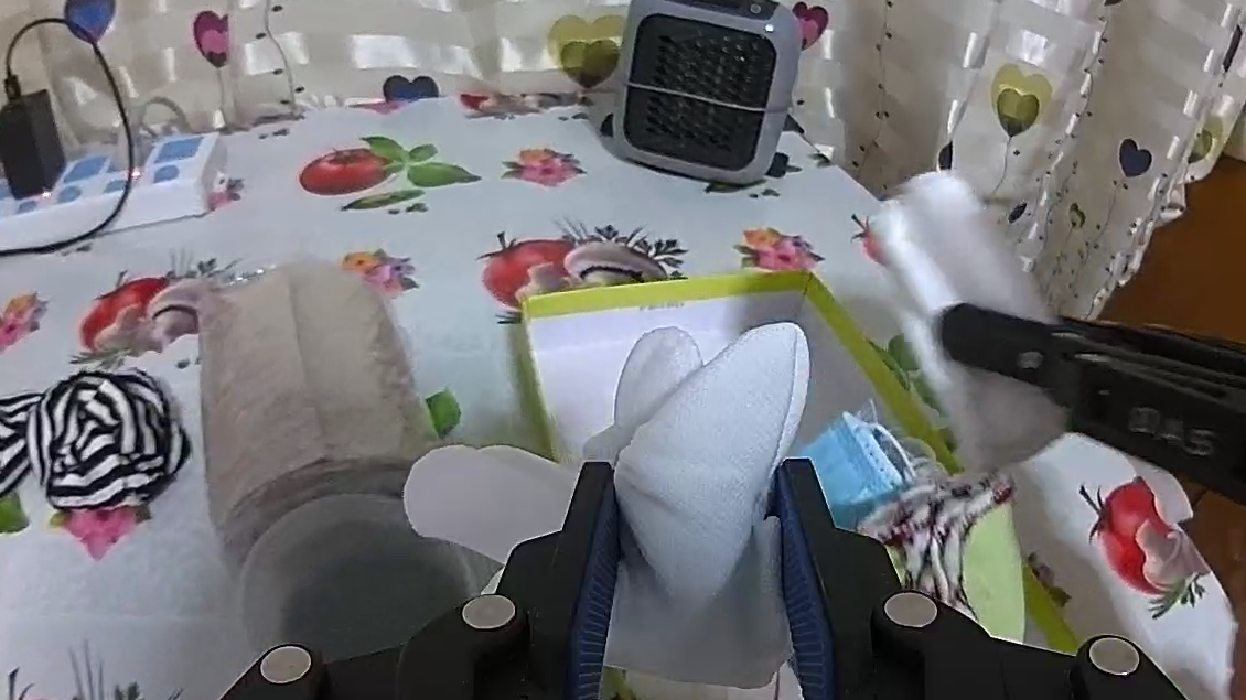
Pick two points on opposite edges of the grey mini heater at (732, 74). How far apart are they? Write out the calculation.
Real size ≈ 12.0 cm
Endpoints: (621, 45), (794, 90)
Size in pixels = √((794 - 621)² + (90 - 45)²) = 179 px
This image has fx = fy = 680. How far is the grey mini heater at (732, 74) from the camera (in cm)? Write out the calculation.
Distance from the camera = focal length · real size / size in pixels = 680 · 12.0 / 179 = 45.6 cm
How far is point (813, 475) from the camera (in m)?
0.112
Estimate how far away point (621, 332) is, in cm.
32.4
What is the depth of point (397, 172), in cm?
43.3
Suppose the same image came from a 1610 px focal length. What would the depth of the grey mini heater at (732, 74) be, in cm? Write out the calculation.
Distance from the camera = focal length · real size / size in pixels = 1610 · 12.0 / 179 = 107.9 cm
